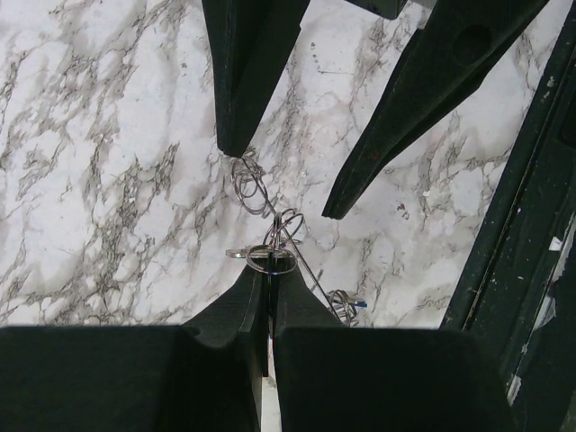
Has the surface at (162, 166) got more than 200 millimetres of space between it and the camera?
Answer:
yes
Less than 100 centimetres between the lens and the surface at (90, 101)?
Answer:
yes
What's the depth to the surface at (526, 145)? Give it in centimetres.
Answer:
~41.9 centimetres
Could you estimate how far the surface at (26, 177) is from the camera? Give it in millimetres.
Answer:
~449 millimetres
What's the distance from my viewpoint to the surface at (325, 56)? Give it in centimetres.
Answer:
~44.3 centimetres
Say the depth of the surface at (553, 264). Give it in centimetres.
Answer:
~40.0 centimetres
